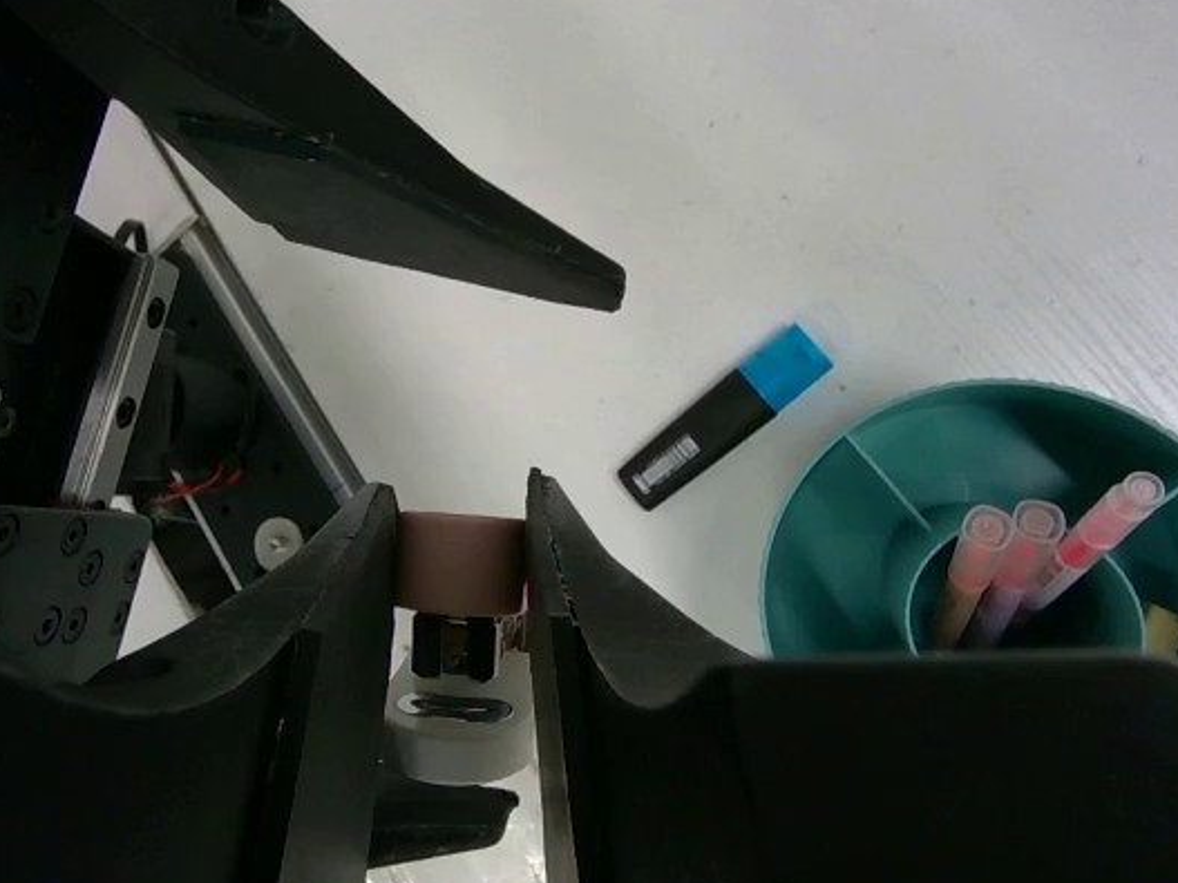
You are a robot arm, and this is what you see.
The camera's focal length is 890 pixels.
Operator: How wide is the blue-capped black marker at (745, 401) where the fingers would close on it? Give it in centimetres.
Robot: 2.5 centimetres.
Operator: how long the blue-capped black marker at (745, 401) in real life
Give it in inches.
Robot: 4.1 inches.
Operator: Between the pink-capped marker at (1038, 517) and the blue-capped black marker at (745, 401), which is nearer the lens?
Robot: The pink-capped marker.
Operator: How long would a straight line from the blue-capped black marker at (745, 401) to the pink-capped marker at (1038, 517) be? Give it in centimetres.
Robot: 15.1 centimetres.
